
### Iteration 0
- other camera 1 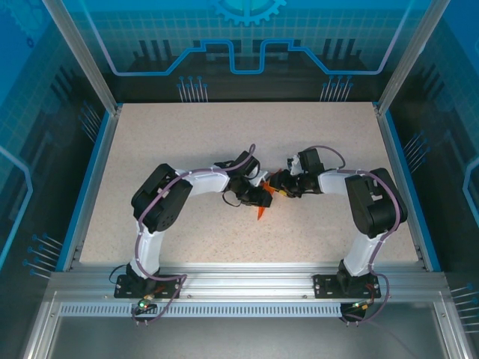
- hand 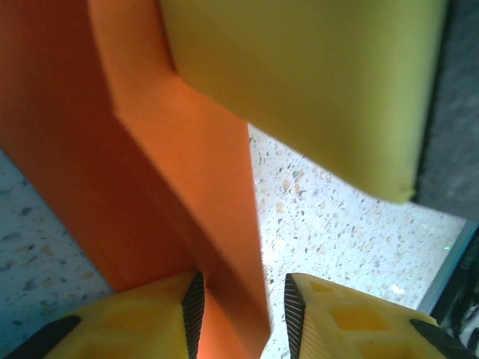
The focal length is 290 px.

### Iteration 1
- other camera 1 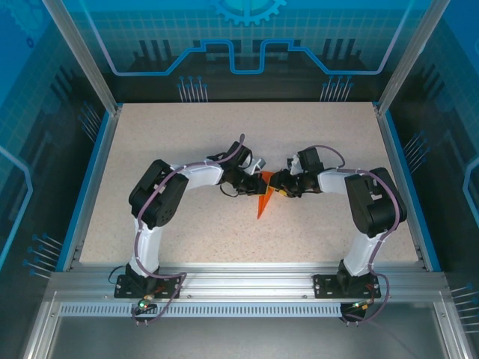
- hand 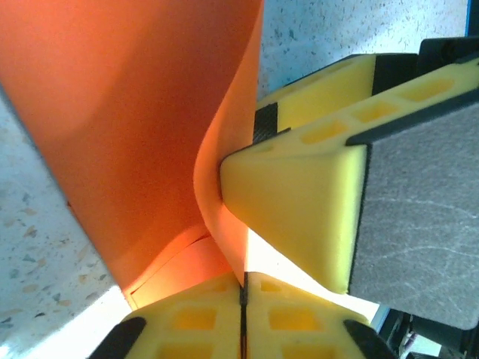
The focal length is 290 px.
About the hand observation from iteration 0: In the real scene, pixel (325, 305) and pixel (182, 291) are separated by 1.4 inches, point to point.
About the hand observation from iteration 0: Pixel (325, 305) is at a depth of 2.7 inches.
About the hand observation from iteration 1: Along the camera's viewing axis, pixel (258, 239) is 5.7 inches out.
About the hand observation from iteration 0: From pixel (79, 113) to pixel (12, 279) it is 1.6 inches.
